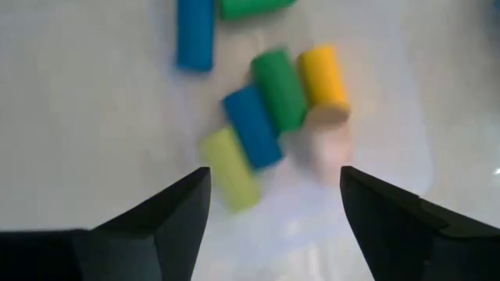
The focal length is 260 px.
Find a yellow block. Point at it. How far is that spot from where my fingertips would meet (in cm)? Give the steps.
Where the fingertips would meet: at (274, 183), depth ~ 10.9 cm
Yellow block: at (223, 152), depth ~ 18.5 cm
Forward = object depth - fingertip depth = 18.5 - 10.9 = 7.6 cm
Right of the fingertips ~ -3.0 cm
Down from the fingertips ~ -1.0 cm
Distance = sqrt(forward**2 + right**2 + down**2) = sqrt(7.6**2 + (-3.0)**2 + (-1.0)**2) = 8.2 cm
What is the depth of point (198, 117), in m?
0.215
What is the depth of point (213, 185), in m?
0.214
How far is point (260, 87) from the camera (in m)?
0.201
